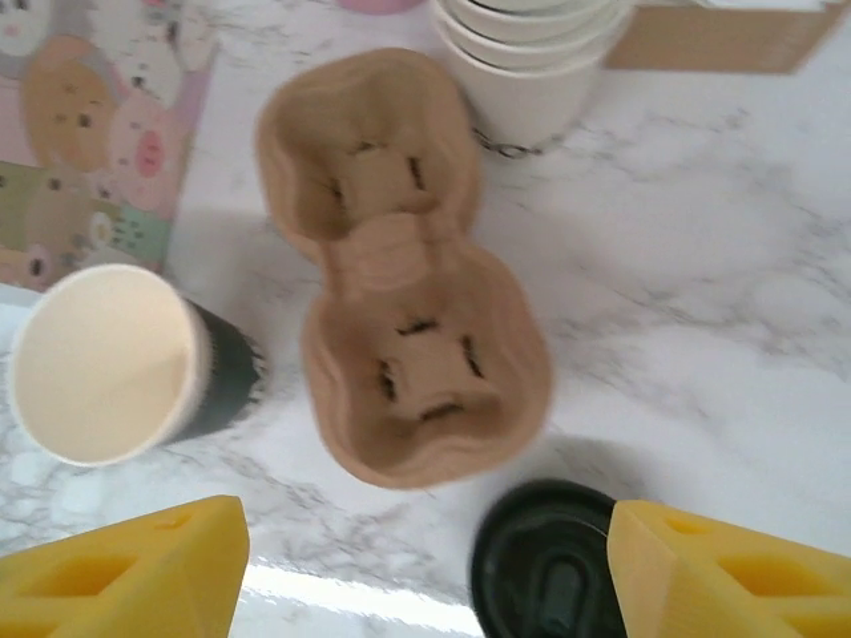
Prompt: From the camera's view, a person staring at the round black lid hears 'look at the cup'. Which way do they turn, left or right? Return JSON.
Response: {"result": "left"}

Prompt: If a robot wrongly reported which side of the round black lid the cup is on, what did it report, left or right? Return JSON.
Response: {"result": "right"}

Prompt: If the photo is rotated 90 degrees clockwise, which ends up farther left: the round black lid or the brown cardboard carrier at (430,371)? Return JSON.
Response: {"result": "the round black lid"}

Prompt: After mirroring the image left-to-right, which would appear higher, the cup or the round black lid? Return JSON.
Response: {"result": "the cup"}

